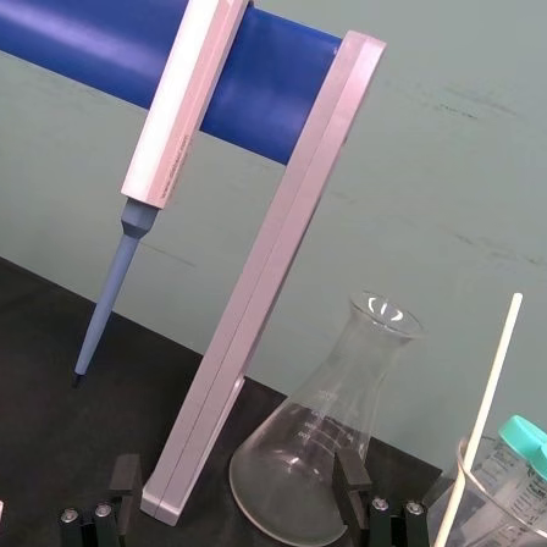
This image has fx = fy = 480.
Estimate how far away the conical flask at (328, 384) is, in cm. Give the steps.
Actual size ≈ 15.3 cm
Edge pixels: (272, 539), (361, 297)
Size in pixels = √((361 − 272)² + (539 − 297)²) = 258 px
Distance from the camera = focal length × actual size ÷ size in pixels = 480 × 15.3 ÷ 258 = 28.5 cm
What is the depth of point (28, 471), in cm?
27.7
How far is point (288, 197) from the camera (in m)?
0.24
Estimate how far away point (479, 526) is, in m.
0.26
